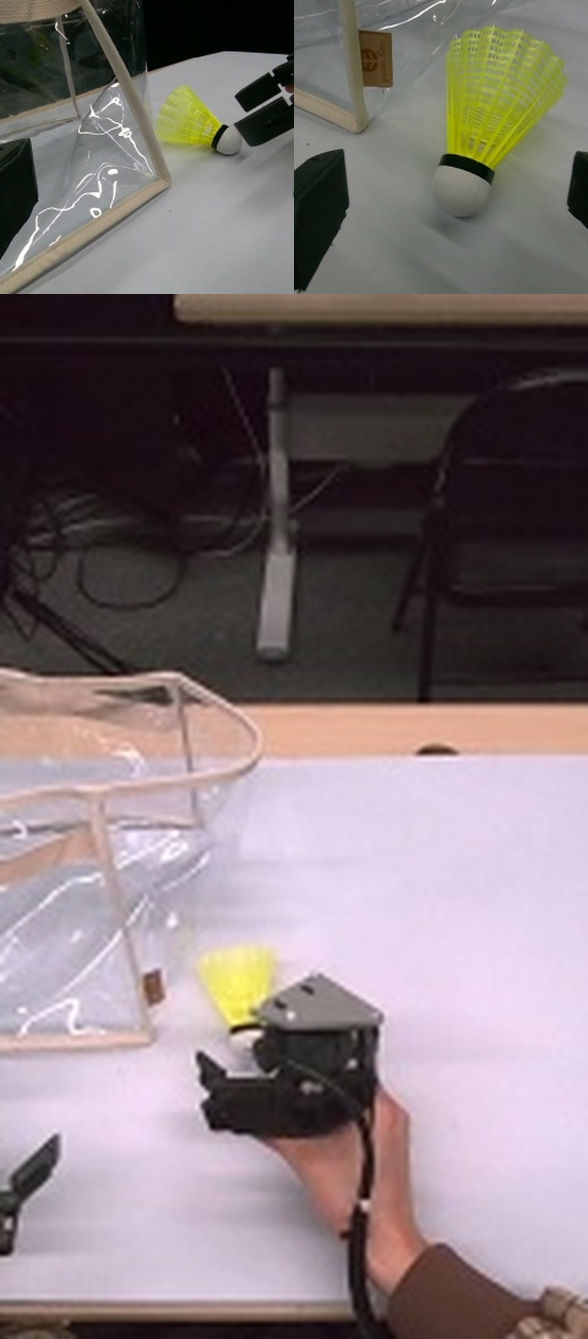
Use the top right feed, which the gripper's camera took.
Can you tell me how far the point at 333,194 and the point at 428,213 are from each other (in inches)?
2.40

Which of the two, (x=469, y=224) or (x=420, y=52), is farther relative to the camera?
(x=420, y=52)

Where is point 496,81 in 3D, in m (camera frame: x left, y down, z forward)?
(-0.024, -0.029, 0.118)

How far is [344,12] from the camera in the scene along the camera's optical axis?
124 mm

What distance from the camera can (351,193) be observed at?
14.0 centimetres

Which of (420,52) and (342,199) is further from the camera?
(420,52)

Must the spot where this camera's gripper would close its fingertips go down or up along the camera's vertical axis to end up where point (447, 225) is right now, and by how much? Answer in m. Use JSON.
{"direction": "down", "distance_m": 0.031}

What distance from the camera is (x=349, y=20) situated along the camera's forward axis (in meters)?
0.126

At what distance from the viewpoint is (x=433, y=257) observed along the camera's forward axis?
0.386ft

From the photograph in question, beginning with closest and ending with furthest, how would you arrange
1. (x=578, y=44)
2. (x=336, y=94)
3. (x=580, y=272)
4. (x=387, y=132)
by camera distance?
(x=580, y=272) < (x=387, y=132) < (x=336, y=94) < (x=578, y=44)

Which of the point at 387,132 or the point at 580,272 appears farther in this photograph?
the point at 387,132

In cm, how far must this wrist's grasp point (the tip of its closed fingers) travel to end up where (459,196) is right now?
1.5

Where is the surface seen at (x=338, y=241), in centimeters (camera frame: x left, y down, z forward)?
(4.8, 4.5, 12.4)

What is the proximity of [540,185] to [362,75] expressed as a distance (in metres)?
0.112

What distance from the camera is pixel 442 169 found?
0.387ft

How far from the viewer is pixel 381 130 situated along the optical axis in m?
0.165

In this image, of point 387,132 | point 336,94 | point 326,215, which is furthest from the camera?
point 336,94

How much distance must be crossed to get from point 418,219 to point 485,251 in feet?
0.113

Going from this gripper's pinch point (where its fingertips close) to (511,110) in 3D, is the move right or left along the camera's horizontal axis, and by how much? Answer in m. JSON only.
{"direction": "right", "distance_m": 0.025}

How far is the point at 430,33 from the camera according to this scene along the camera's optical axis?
9.06 inches

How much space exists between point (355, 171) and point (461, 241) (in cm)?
6.9

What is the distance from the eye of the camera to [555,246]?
0.386ft

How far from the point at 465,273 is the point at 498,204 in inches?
1.41

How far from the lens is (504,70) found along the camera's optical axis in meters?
0.117

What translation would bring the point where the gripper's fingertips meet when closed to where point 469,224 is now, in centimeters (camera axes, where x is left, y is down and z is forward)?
(-0.8, 3.0, 1.3)

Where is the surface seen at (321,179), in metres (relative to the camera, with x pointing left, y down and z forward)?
(0.032, 0.009, 0.071)

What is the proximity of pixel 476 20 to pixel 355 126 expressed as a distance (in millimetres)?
154
